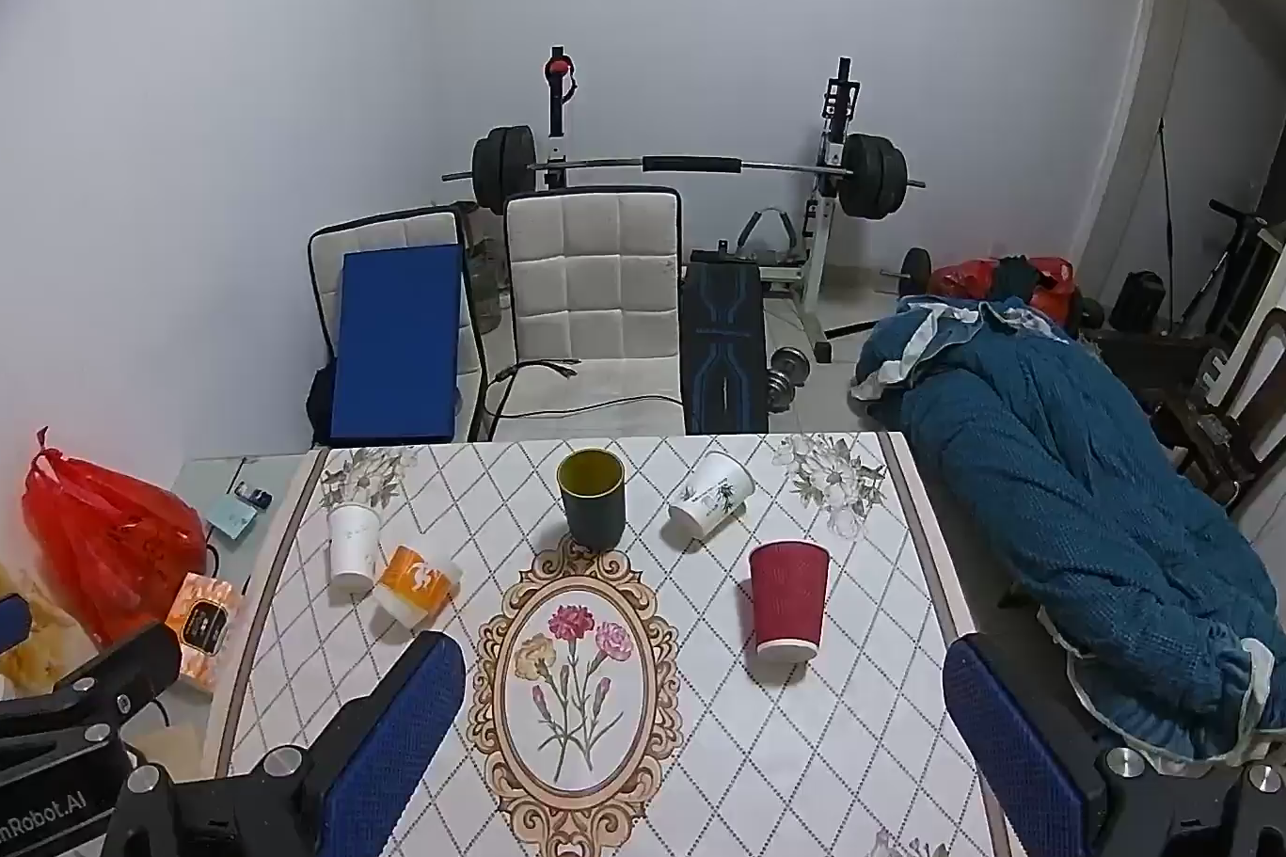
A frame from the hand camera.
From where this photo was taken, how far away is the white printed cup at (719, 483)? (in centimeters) 65.2 cm
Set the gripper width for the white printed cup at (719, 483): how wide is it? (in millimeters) 66 mm
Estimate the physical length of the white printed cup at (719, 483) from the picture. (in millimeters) 98 mm
